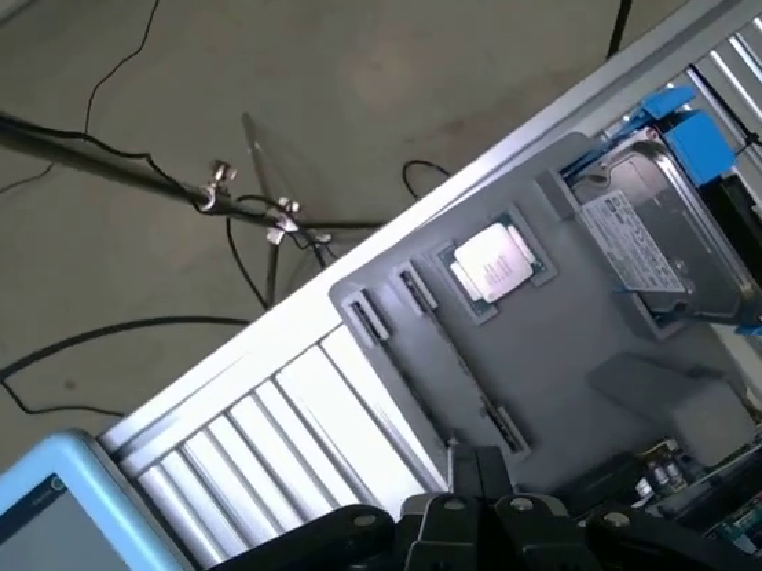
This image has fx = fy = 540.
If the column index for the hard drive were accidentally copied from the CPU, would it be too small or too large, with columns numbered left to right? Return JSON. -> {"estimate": "too small"}
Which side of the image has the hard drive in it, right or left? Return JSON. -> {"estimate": "right"}
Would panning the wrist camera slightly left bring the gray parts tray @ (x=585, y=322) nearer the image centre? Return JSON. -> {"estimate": "no"}
